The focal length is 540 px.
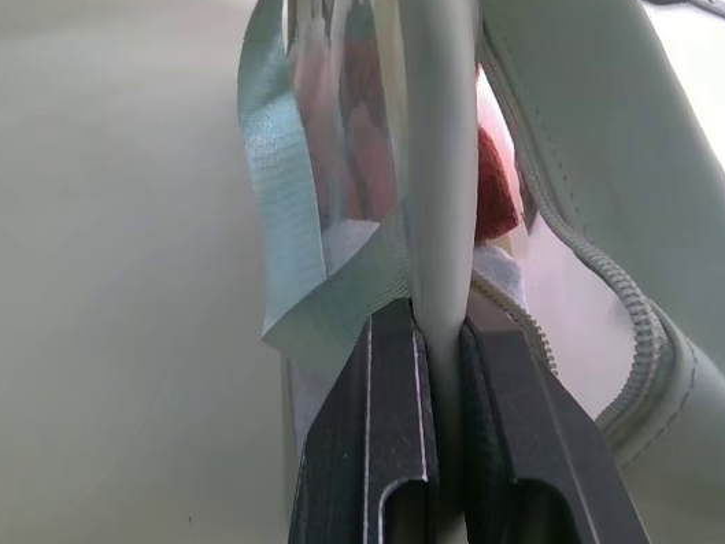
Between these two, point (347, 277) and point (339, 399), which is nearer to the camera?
point (339, 399)

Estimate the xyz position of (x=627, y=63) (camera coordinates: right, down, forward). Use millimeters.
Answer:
(60, -47, 120)

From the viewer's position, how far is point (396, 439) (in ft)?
0.197

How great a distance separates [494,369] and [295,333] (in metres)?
0.070

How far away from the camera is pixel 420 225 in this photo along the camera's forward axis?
8.3 cm

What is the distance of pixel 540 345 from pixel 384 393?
2.5 centimetres

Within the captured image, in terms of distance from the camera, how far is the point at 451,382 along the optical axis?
75mm

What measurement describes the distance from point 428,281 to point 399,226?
0.015 metres

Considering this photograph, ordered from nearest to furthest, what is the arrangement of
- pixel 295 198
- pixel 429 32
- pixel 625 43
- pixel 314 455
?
pixel 314 455
pixel 429 32
pixel 625 43
pixel 295 198

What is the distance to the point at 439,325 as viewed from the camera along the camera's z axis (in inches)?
3.03

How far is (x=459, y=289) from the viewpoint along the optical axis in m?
0.079

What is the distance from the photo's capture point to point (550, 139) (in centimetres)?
12.2

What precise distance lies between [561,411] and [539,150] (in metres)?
0.076

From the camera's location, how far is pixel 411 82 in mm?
86

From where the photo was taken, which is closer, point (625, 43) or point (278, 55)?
point (625, 43)

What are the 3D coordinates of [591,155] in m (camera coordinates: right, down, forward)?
(0.051, -0.026, 0.118)

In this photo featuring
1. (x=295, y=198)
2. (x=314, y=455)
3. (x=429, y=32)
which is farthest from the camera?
(x=295, y=198)

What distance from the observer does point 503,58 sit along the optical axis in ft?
0.415

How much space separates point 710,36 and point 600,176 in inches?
18.31

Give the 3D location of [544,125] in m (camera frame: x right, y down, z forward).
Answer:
(0.042, -0.034, 0.123)

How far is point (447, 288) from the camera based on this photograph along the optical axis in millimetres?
78

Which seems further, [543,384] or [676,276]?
[676,276]

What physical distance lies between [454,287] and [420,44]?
40 mm
